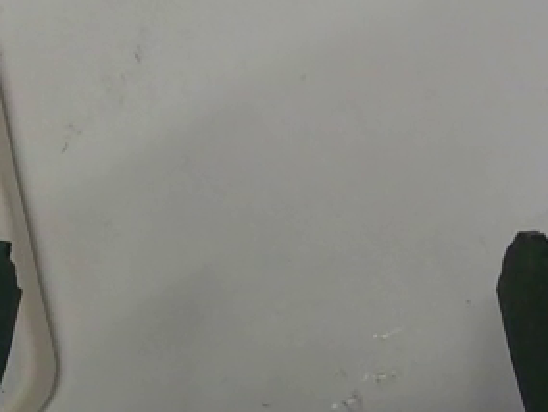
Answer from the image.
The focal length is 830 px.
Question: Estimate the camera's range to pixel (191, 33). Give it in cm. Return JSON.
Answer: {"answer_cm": 24}

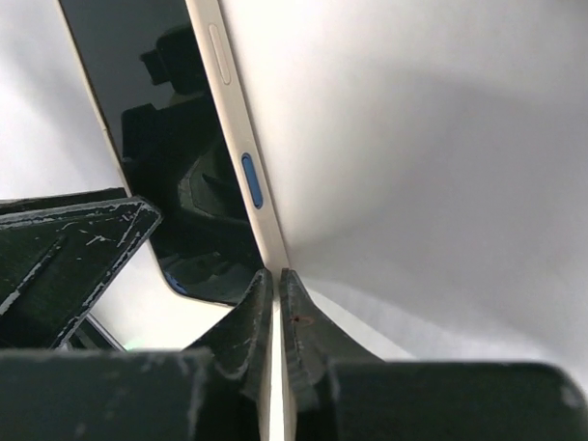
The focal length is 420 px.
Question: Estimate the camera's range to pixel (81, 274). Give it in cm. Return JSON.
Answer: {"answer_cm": 15}

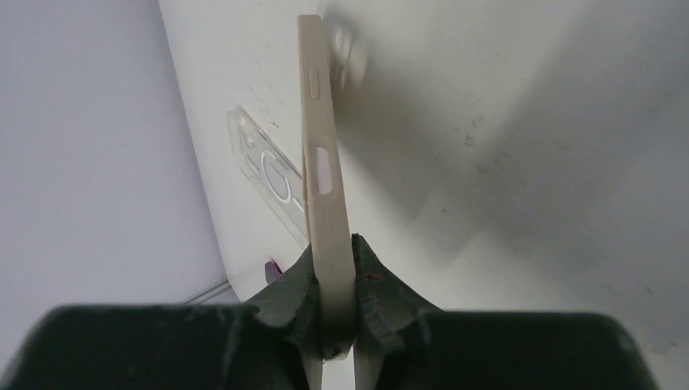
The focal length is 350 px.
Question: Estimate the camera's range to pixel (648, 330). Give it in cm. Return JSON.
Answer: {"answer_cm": 11}

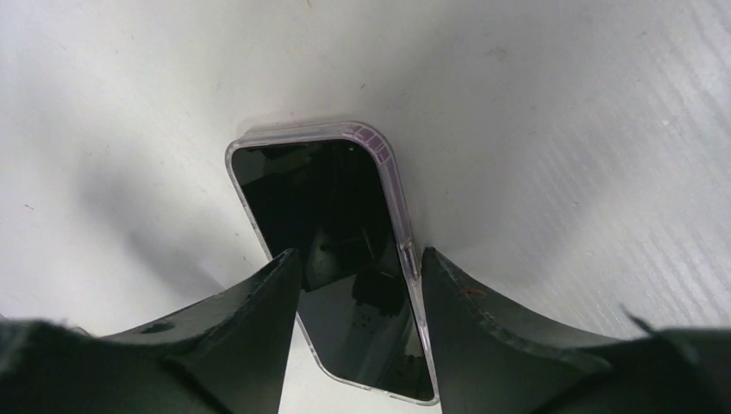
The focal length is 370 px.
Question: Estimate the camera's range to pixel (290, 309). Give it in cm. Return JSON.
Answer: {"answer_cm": 12}

